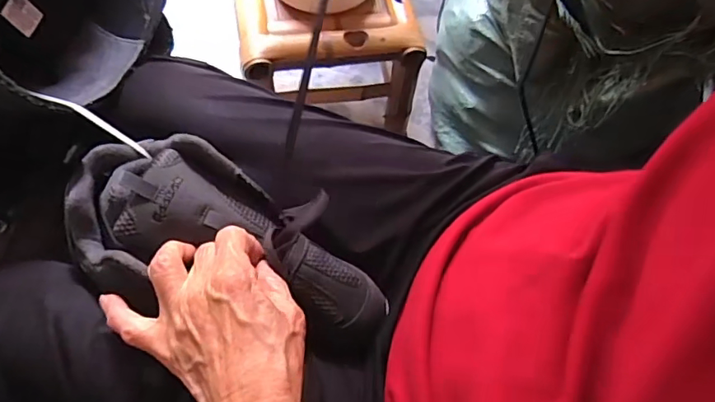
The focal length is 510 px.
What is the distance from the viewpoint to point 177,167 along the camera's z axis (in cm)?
36.5

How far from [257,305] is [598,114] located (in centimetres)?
45.7

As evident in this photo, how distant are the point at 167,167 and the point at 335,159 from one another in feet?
0.43

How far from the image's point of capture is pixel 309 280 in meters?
0.37

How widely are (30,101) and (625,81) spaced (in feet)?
1.80

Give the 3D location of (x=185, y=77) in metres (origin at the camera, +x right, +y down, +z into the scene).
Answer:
(-0.146, -0.105, 0.433)

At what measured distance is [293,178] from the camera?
41.2cm

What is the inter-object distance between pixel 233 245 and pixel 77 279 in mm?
140

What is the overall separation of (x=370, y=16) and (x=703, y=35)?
17.71 inches

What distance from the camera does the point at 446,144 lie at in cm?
89.7

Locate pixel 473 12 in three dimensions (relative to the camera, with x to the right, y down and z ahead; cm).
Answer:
(17.0, -27.6, 74.8)

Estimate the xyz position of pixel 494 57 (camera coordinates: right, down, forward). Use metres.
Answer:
(0.199, -0.209, 0.739)

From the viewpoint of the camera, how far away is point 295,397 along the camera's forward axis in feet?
0.88

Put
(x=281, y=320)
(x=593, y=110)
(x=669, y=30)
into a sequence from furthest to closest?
(x=593, y=110), (x=669, y=30), (x=281, y=320)

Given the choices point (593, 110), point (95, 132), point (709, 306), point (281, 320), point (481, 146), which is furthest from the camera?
point (481, 146)

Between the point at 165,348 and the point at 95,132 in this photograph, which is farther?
the point at 95,132

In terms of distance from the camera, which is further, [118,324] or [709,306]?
[118,324]

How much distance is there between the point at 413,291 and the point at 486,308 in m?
0.06

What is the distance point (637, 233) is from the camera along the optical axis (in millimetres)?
261

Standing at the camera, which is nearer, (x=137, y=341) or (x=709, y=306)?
(x=709, y=306)

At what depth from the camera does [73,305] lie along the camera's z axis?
1.151ft

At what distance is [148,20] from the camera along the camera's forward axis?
44.4 cm

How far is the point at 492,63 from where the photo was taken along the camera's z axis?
0.75 m
